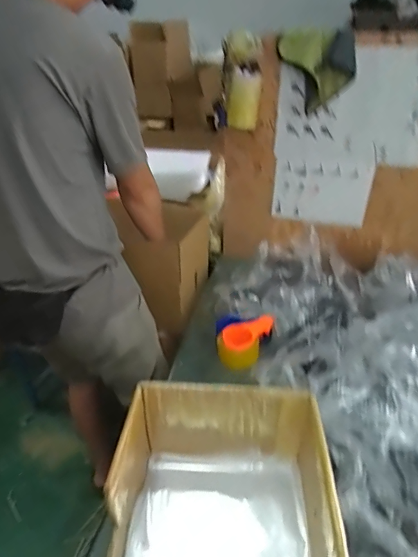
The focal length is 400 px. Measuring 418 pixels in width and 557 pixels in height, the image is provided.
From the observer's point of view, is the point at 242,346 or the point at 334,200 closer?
the point at 242,346

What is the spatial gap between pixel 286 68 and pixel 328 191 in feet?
1.24

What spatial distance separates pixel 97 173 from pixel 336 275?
2.253 feet

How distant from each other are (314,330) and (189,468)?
0.48m

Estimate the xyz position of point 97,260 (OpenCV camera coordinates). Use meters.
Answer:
(-0.248, -0.041, 0.892)

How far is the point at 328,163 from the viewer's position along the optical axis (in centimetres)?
120.4

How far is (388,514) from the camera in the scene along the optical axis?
0.60m

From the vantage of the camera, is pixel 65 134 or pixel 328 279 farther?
pixel 328 279

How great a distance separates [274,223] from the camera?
1.36 m

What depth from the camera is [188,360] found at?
3.453ft

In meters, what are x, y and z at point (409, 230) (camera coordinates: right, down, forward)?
(0.600, -0.143, 1.198)

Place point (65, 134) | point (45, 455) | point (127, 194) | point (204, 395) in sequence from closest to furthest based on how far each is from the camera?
point (204, 395)
point (65, 134)
point (127, 194)
point (45, 455)

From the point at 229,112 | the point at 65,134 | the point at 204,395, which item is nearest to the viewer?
the point at 204,395

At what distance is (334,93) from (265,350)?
724 millimetres

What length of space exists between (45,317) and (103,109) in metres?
0.47

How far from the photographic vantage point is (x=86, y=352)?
0.97 metres

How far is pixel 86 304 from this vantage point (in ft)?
2.96

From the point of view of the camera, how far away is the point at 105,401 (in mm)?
1422

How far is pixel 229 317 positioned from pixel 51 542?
1023 mm

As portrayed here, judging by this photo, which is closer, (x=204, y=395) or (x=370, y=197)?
(x=204, y=395)

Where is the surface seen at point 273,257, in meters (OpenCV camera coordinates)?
(0.224, -0.072, 1.390)

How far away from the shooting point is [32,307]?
883mm

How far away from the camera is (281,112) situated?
1.16 meters
